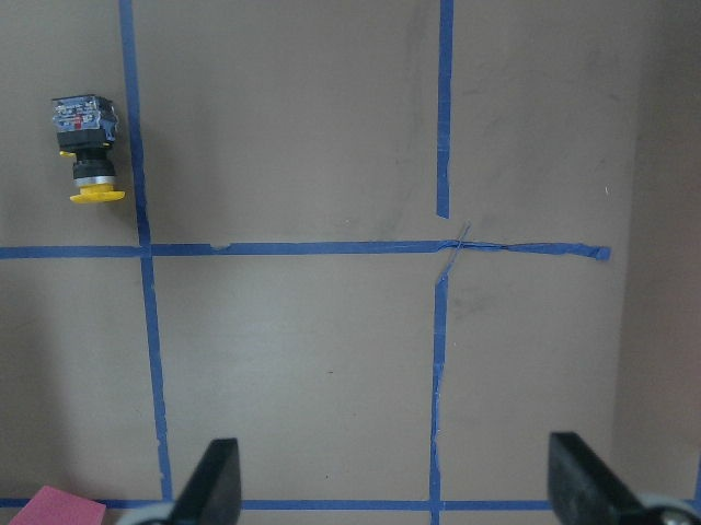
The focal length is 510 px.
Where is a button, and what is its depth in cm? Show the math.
Pixel: (84, 149)
Edge pixels: (83, 96), (93, 202)
Size in the image = √((93 - 83)² + (202 - 96)²) = 106 px
True size ≈ 7.7 cm
Distance from the camera = focal length · true size / size in the image = 510 · 7.7 / 106 = 37.0 cm
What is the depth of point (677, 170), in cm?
39.1
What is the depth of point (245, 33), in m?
0.38
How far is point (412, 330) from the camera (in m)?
0.42
